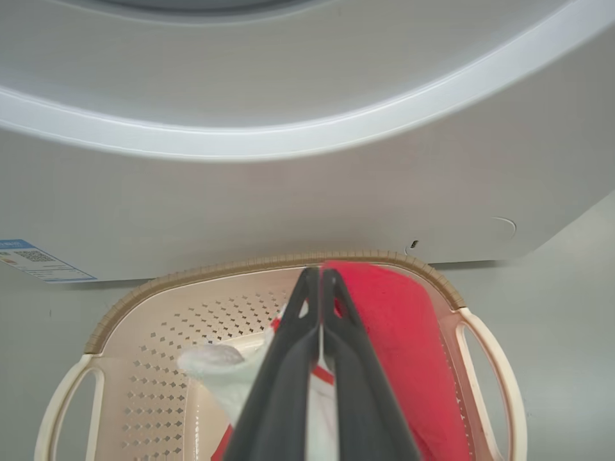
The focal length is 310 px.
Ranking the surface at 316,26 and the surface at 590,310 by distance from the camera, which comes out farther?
the surface at 590,310
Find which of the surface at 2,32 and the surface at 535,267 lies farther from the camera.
the surface at 535,267
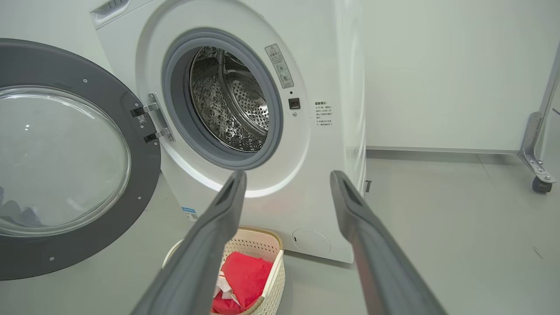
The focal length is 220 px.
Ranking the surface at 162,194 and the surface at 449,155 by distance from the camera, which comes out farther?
the surface at 162,194
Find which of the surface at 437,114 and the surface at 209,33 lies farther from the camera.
the surface at 437,114
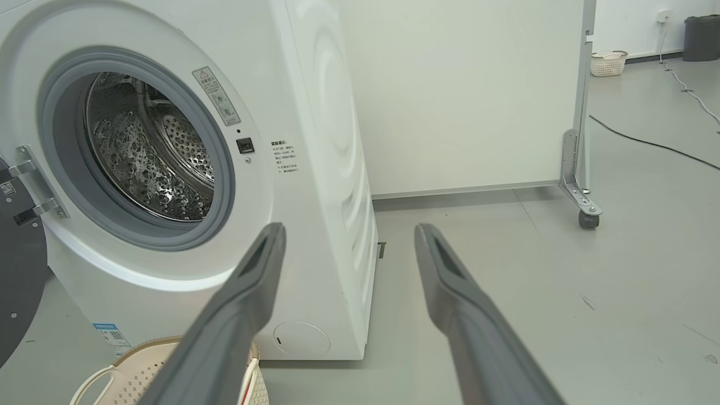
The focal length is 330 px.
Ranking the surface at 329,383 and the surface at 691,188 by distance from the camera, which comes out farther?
the surface at 691,188
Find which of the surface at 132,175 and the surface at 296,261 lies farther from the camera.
the surface at 132,175
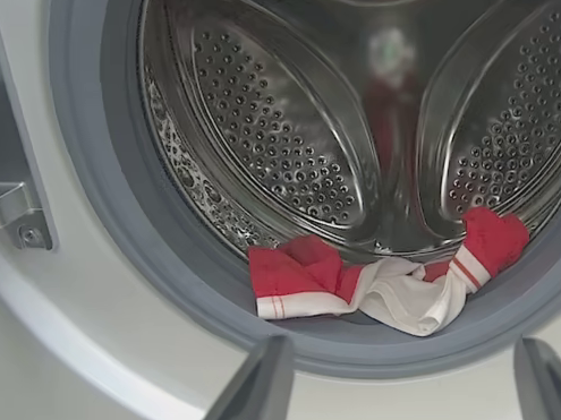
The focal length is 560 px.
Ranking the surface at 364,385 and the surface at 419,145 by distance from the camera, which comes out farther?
the surface at 419,145
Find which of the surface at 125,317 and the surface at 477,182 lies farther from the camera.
the surface at 477,182
